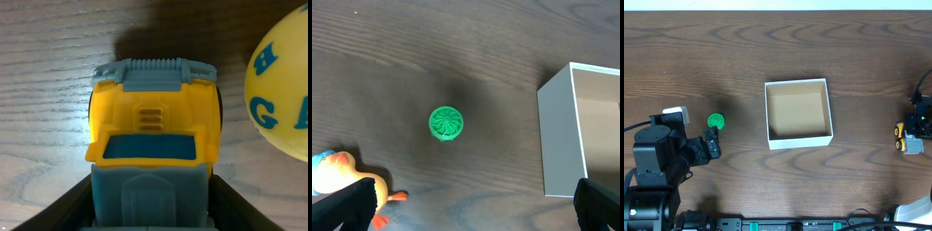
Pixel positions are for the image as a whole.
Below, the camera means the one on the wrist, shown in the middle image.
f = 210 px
Does the gap between the lens and the surface at 603,12 exceed 37 inches? Write 1 for yes and 0 for no. 0
Estimate the distance from the camera to the green round toy at 446,124. A rough figure will do. 12 inches.
The yellow duck toy at 339,176 closer than 4 inches to the lens? Write 1 for yes and 0 for no. 0
How far does the camera sit from the surface at 327,66? A rough figure will do. 13 inches.
Give the depth of the surface at 439,86 relative to the camera. A rough figure will do. 14 inches.
What distance separates the surface at 350,85 from the camera? A rough figure will do. 13 inches.
